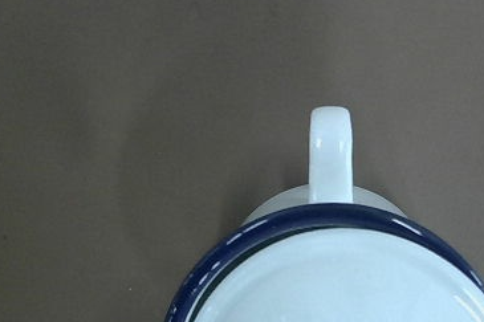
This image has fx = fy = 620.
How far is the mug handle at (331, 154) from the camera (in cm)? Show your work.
Physical span ≈ 1.4 cm
Endpoints: (309, 154), (352, 154)
Span in pixels = 352 − 309 = 43 px
Depth = focal length × physical span ÷ span in pixels = 620 × 1.4 ÷ 43 = 20.2 cm
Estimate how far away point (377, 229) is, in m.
0.183
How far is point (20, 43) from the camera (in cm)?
27.8
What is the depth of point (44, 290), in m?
0.290
